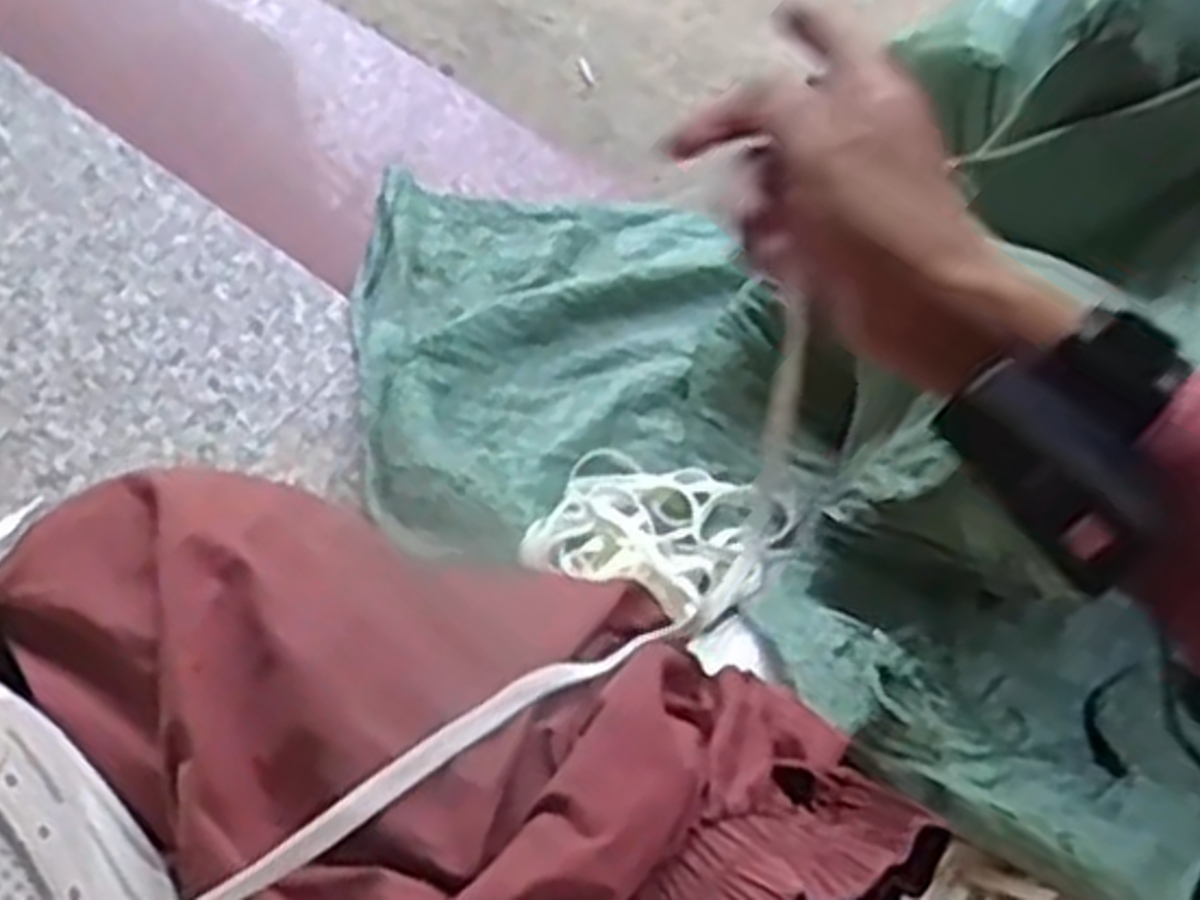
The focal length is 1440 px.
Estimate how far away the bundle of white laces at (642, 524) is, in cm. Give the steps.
Edges: (569, 473), (786, 533)
Real span ≈ 14.1 cm
Span in pixels = √((786 - 569)² + (533 - 473)²) = 225 px
Distance from the camera = focal length · real span / span in pixels = 1440 · 14.1 / 225 = 90.2 cm
